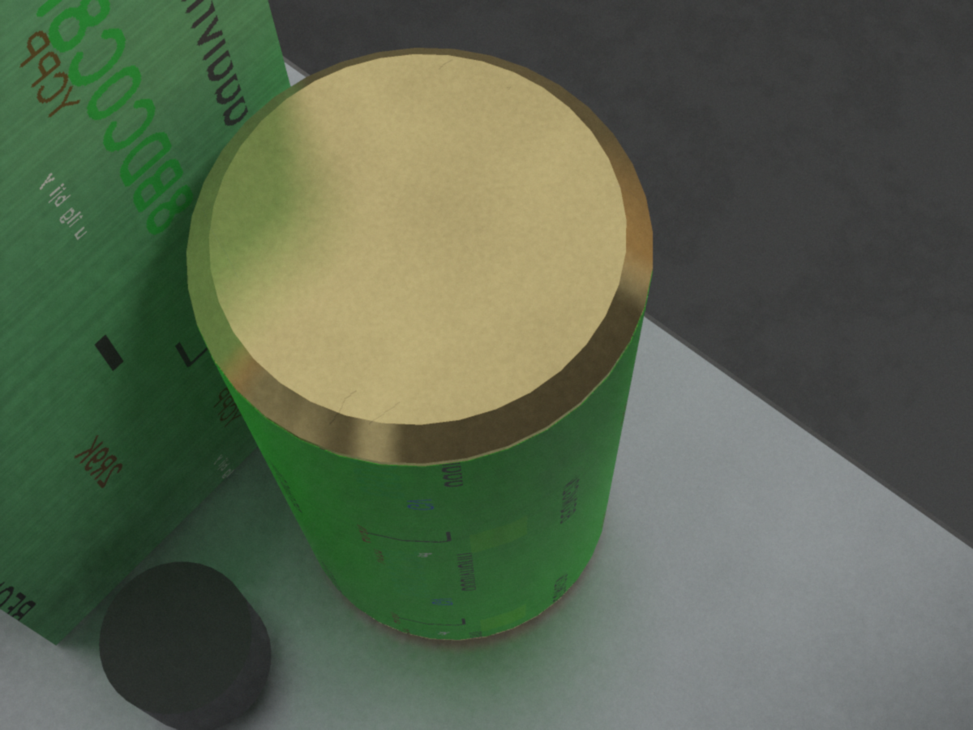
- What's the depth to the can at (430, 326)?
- about 7.4 inches
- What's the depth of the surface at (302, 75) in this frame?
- about 13.7 inches
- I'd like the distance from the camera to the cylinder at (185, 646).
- about 10.7 inches
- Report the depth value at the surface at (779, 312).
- about 40.4 inches
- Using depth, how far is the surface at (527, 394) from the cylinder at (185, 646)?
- about 4.7 inches
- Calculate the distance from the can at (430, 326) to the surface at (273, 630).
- about 5.1 inches
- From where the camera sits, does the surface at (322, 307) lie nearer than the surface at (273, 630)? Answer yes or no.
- yes
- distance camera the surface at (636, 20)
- about 44.4 inches
